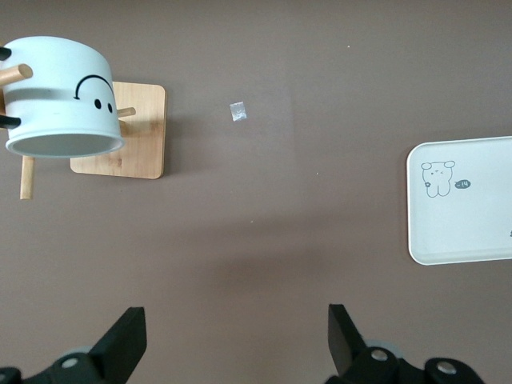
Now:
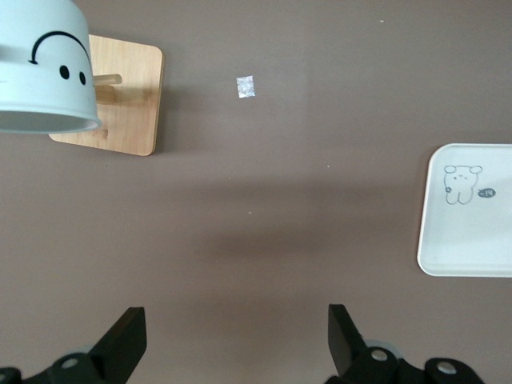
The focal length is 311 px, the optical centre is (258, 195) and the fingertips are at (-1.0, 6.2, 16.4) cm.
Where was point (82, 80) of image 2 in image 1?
[110, 109]
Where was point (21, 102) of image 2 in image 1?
[70, 127]
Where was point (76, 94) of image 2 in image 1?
[106, 120]
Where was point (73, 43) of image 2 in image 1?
[102, 83]
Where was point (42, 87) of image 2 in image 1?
[84, 115]
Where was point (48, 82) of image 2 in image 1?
[87, 111]
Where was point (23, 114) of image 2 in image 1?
[71, 135]
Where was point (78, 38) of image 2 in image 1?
[106, 79]
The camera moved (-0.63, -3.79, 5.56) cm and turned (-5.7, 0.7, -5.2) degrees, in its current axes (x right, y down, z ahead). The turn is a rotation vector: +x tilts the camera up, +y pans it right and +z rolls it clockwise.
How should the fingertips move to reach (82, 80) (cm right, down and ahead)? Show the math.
Match in image 1: (110, 109)
Lens distortion: small
Corrected for the turn = (110, 109) rotated by (5.7, -0.7, 5.2) degrees = (110, 60)
Disparity in x = 110 − 82 = 28 px
Pixels from centre = 110 − 258 = -148 px
Depth = (focal length × move right − pixels from centre × move ahead) / disparity = (311 × (-0.63) − (-148) × 5.56) / 28 = (-195.93 − (-822.88)) / 28 = 626.95 / 28 = 22.4 cm
Right of the camera ≈ -12.8 cm
Down from the camera ≈ -8.4 cm
From the fingertips = (right, down, depth) − fingertips = (-12.8, -8.4, 22.4) − (-1.0, 6.2, 16.4) = (-11.8, -14.6, 6.0) cm
Would closing now pinch that exact spot? no
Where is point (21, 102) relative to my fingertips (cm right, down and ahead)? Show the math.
Match in image 1: (70, 127)
Lens distortion: small
Corrected for the turn = (70, 127) rotated by (5.7, -0.7, 5.2) degrees = (68, 75)
Disparity in x = 68 − 21 = 47 px
Pixels from centre = 68 − 258 = -190 px
Depth = (focal length × move right − pixels from centre × move ahead) / disparity = (311 × (-0.63) − (-190) × 5.56) / 47 = (-195.93 − (-1056.4)) / 47 = 860.47 / 47 = 18.3 cm
Right of the camera ≈ -14.1 cm
Down from the camera ≈ -5.6 cm
From the fingertips = (right, down, depth) − fingertips = (-14.1, -5.6, 18.3) − (-1.0, 6.2, 16.4) = (-13.1, -11.8, 1.9) cm
Would closing now pinch that exact spot? no
